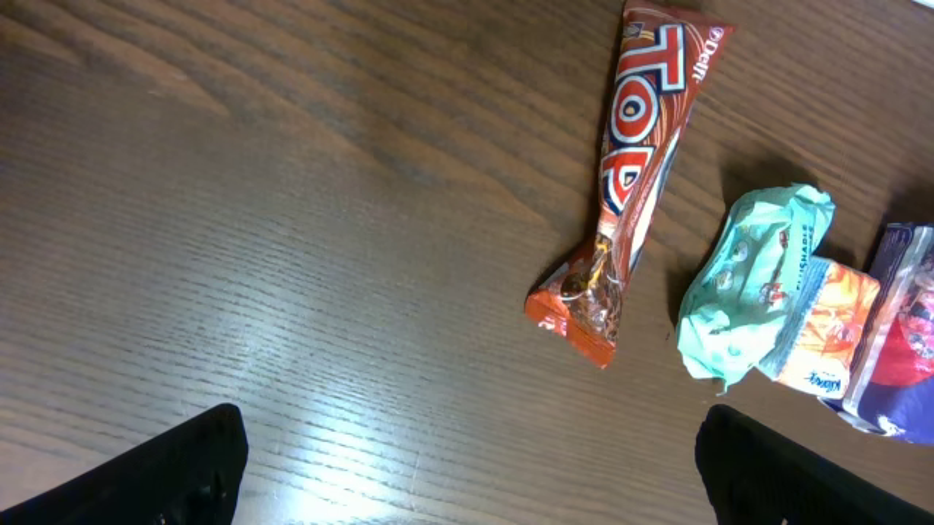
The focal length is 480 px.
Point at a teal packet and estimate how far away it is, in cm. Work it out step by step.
Location: (740, 296)
Edges: (701, 379), (797, 185)
Apparent span = sqrt((797 - 701)^2 + (379 - 185)^2) = 216 px
Physical span: about 11.1 cm
Depth = focal length * physical span / apparent span = 480 * 11.1 / 216 = 24.7 cm
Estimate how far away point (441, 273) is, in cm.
24.7
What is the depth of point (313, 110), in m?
0.221
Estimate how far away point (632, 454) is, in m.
0.292
